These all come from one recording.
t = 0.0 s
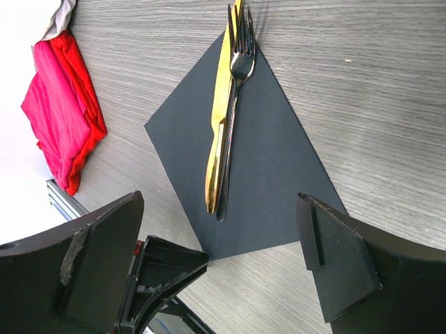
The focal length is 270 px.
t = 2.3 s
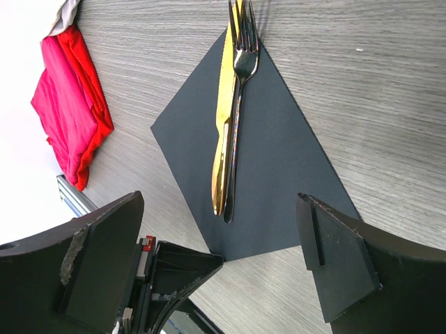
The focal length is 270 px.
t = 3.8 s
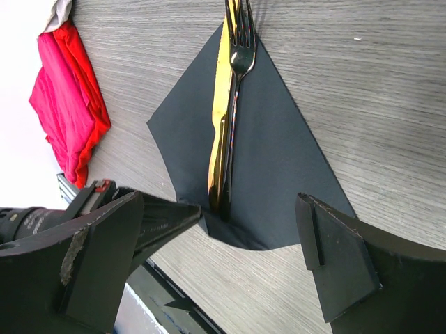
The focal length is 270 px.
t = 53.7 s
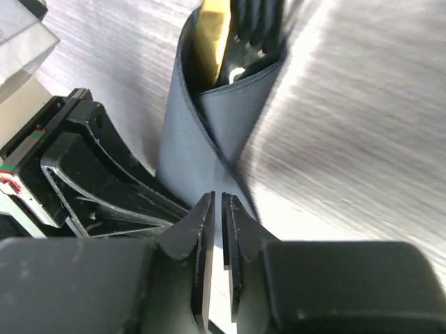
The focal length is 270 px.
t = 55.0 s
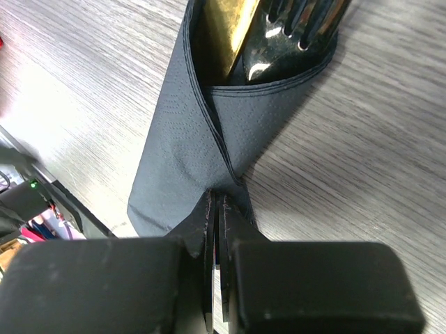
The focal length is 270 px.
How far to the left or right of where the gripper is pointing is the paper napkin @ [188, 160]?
Close to 1.5 centimetres to the left.

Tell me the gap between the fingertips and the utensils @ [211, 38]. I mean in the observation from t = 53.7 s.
About 8.0 centimetres straight-line.

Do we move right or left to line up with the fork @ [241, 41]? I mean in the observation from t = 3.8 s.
Looks like right.

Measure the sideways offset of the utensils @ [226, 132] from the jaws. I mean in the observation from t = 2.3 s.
Roughly 0.5 centimetres to the right.

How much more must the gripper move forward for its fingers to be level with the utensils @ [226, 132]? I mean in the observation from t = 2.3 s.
Something like 11.3 centimetres.

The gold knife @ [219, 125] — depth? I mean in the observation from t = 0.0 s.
I'd say 27.0 centimetres.

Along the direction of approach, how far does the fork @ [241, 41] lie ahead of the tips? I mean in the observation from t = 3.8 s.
Roughly 13.4 centimetres ahead of the tips.

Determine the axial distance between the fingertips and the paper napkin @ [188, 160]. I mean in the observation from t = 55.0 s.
Around 0.9 centimetres forward.

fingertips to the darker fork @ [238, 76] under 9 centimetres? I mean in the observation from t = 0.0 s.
no

